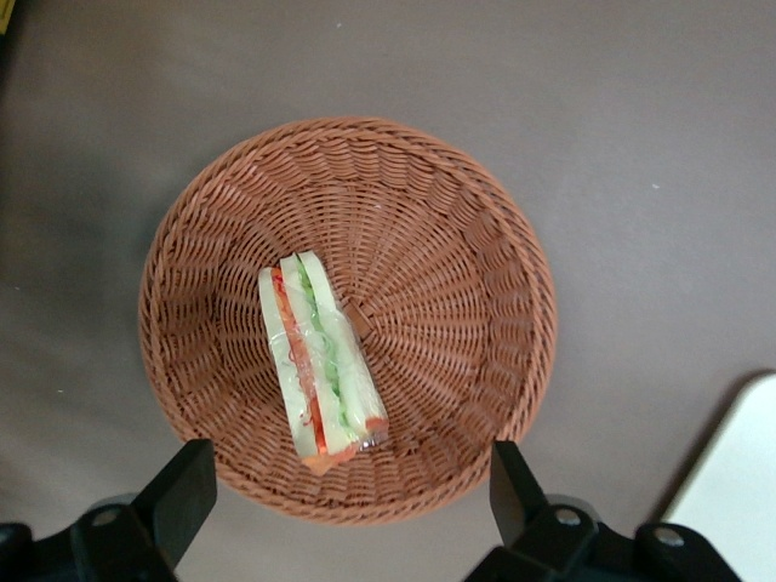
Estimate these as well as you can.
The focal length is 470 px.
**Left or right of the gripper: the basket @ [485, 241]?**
Right.

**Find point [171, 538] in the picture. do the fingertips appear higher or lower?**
Higher.

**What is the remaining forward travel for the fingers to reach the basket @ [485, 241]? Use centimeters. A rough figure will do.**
18 cm.

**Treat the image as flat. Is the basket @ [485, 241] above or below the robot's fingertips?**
Above.

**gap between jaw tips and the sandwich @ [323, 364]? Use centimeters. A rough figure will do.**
13 cm.

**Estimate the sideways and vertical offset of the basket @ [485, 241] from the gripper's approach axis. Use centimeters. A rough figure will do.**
Right: 8 cm, up: 6 cm.

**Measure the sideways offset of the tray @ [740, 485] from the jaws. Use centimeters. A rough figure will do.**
Right: 30 cm.

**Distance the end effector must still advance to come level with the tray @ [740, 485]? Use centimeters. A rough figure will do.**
20 cm.

